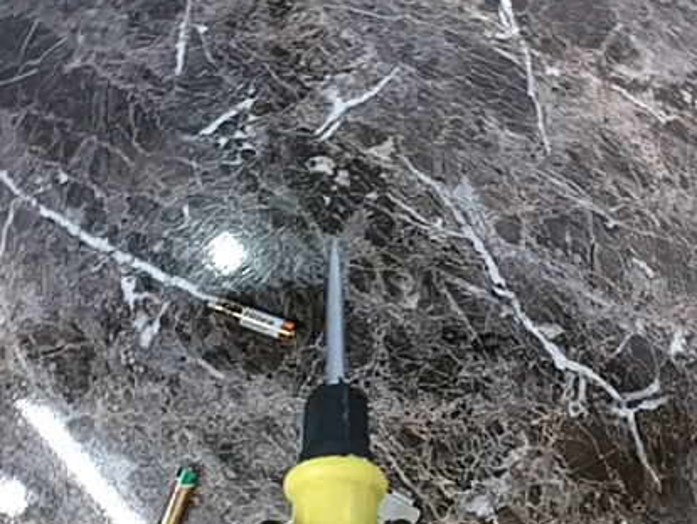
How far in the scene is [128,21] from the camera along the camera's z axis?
381 mm

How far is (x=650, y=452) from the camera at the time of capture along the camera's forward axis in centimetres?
26.1

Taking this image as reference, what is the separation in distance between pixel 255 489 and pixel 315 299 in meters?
0.103

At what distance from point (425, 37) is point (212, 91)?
0.465ft

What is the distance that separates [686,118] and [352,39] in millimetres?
226

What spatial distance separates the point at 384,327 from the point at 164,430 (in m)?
0.127

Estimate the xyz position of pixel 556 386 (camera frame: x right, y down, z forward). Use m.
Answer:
(0.106, 0.063, 0.277)

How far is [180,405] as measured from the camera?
0.285 m

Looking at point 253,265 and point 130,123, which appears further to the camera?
point 130,123

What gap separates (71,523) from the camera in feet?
0.870

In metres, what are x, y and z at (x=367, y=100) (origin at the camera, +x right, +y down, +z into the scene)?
(0.012, -0.098, 0.341)

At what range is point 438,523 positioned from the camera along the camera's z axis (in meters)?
0.258

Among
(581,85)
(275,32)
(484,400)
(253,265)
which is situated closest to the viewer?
(484,400)

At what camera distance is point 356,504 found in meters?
0.092

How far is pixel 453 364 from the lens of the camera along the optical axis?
11.21 inches

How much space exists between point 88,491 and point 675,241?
1.168ft

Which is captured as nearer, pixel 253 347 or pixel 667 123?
pixel 253 347

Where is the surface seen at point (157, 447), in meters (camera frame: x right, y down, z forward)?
(-0.099, 0.096, 0.278)

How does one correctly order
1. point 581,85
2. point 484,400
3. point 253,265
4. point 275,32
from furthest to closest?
point 275,32
point 581,85
point 253,265
point 484,400

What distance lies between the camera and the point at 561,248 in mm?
301

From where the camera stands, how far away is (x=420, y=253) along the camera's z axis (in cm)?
30.5

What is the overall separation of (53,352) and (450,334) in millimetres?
221
